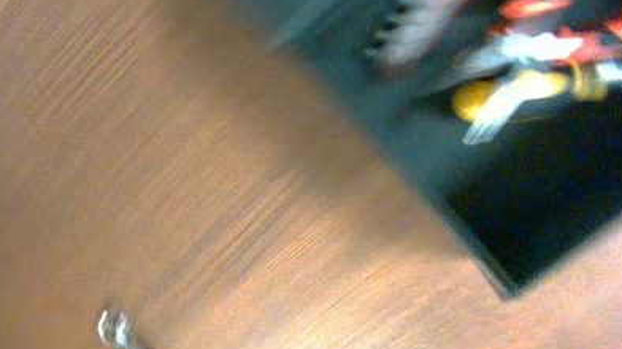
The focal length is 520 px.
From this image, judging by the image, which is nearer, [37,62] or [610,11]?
[610,11]

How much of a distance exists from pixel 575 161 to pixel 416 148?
0.096 metres

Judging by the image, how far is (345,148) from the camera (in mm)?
362

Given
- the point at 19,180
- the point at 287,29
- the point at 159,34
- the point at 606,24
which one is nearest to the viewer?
the point at 287,29

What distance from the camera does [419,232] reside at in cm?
36.5

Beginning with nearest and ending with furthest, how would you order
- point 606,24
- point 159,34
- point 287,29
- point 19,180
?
point 287,29, point 606,24, point 159,34, point 19,180

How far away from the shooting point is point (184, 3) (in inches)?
14.15

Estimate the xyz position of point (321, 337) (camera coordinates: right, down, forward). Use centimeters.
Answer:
(0.7, 12.1, 38.2)

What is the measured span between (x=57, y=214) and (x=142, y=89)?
12.5 cm

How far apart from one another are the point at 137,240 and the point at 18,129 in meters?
0.130

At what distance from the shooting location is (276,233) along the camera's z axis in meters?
0.374

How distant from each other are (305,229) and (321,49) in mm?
124

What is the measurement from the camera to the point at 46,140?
38.3 centimetres

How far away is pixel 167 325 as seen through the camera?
0.393m

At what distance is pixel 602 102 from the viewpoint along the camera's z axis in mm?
341

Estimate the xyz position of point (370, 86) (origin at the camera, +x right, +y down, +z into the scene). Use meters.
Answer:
(0.038, -0.058, 0.353)

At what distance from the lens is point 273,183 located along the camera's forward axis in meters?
0.370

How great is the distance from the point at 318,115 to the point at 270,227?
0.087 metres

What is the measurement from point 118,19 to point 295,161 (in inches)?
6.50

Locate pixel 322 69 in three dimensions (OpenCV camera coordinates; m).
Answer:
(0.007, -0.071, 0.355)

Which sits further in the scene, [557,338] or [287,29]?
[557,338]

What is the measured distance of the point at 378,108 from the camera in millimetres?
355
